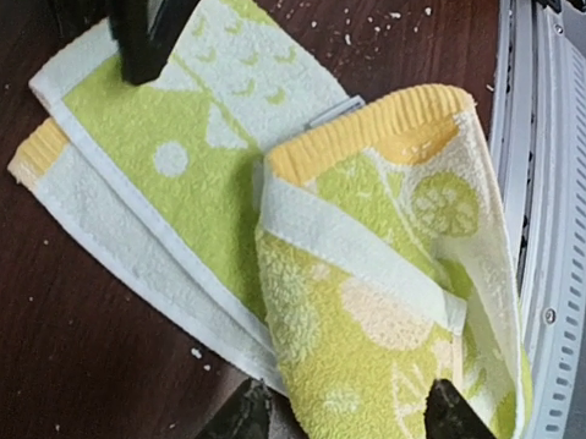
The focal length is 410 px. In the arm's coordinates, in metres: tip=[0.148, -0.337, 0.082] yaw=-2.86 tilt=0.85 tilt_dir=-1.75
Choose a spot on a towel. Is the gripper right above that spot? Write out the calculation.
Towel: pixel (389, 279)
Where the gripper would land: (279, 373)
Offset right in the picture ≈ 0.043 m
Offset up in the picture ≈ 0.037 m
Picture right, in the arm's axes = (cos(yaw), sin(yaw)) = (cos(-2.86), sin(-2.86)) = (-0.961, -0.278)
Picture up, in the arm's axes = (-sin(yaw), cos(yaw)) = (0.278, -0.961)
Move = offset right * picture right + offset up * picture up = 0.043 * (-0.961, -0.278) + 0.037 * (0.278, -0.961) = (-0.031, -0.048) m
Target = tip + move = (0.148, -0.337) + (-0.031, -0.048) = (0.117, -0.385) m
Length of the move = sqrt((-0.031)^2 + (-0.048)^2) = 0.057 m
Lined up (within 0.02 m)? 0.057 >= 0.02, so no
